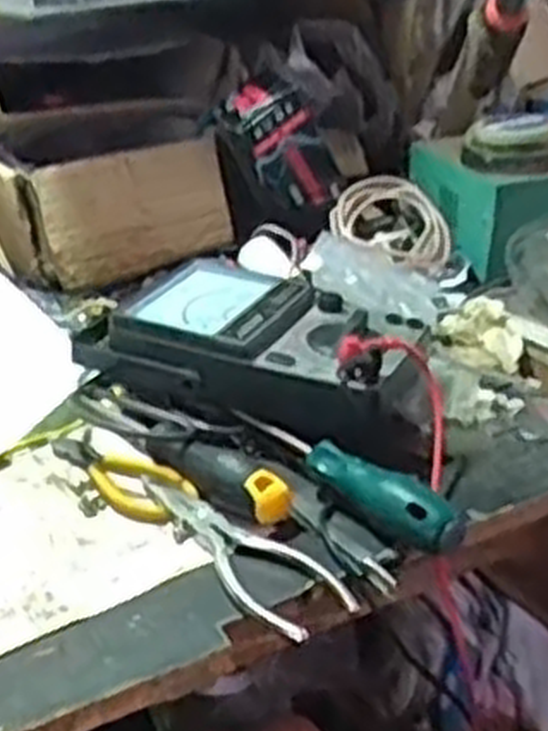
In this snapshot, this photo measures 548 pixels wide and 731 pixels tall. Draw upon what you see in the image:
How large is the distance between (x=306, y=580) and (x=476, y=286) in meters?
0.34

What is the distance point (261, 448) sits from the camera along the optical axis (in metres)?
0.63

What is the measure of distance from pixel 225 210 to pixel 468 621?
1.141ft

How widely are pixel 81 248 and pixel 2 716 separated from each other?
1.297 ft

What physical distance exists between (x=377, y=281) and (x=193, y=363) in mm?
180

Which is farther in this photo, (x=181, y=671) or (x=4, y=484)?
(x=4, y=484)

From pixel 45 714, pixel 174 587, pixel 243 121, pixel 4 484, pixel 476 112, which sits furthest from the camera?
pixel 476 112

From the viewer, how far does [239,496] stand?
562 mm

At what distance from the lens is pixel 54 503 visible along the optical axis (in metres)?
0.58

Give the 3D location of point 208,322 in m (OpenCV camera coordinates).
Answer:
(-0.038, -0.024, 0.634)

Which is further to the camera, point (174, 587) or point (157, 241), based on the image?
point (157, 241)

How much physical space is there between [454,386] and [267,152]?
0.748 ft

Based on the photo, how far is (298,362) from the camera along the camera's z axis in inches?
23.87

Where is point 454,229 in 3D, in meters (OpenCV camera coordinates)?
(0.131, -0.098, 0.827)

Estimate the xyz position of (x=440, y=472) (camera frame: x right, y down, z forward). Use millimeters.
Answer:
(87, 56, 583)

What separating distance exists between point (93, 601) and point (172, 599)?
3.8 cm

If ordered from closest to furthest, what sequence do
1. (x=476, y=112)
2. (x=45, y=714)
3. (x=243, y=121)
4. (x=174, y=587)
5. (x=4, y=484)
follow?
1. (x=45, y=714)
2. (x=174, y=587)
3. (x=4, y=484)
4. (x=243, y=121)
5. (x=476, y=112)

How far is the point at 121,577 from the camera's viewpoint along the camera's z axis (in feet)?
1.71

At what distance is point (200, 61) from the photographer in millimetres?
914

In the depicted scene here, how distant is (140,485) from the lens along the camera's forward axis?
0.59m

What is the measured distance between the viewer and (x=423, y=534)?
0.53m

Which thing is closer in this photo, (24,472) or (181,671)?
(181,671)

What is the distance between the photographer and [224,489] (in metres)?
0.57
